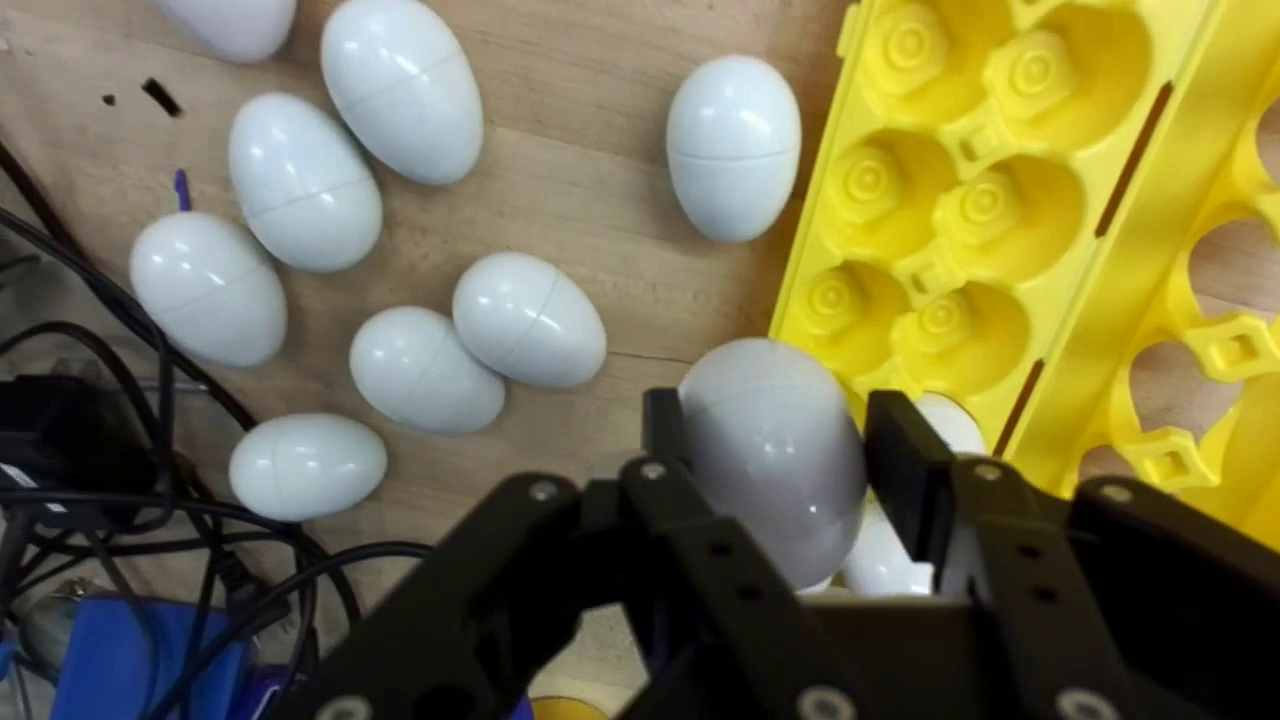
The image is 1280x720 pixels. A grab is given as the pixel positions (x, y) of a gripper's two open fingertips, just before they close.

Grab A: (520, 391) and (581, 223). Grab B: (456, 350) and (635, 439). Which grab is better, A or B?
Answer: A

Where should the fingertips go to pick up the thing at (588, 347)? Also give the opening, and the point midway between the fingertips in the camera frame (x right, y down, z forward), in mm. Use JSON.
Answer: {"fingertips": [[456, 222], [603, 394]], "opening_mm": 90, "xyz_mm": [-43, -19, 288]}

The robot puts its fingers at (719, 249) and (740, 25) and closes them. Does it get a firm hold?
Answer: Yes

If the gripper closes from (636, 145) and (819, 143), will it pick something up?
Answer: No

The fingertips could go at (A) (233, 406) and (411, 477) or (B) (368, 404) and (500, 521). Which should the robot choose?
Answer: A

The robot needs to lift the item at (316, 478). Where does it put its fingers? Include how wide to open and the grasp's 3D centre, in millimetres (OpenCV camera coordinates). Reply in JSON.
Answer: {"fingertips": [[273, 390], [367, 503]], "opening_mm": 65, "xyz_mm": [-140, 38, 320]}

